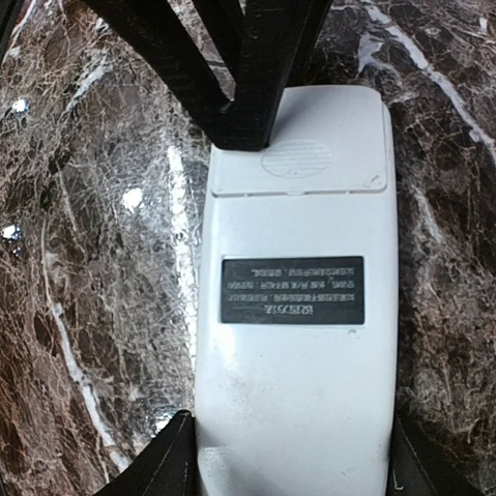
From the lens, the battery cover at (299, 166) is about 9.4 centimeters away.
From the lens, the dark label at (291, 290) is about 8.8 centimeters away.
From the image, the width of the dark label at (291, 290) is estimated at 1.7 centimeters.
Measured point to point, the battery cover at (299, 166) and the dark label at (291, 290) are 3.3 centimeters apart.
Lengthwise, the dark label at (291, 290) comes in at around 3.7 centimeters.
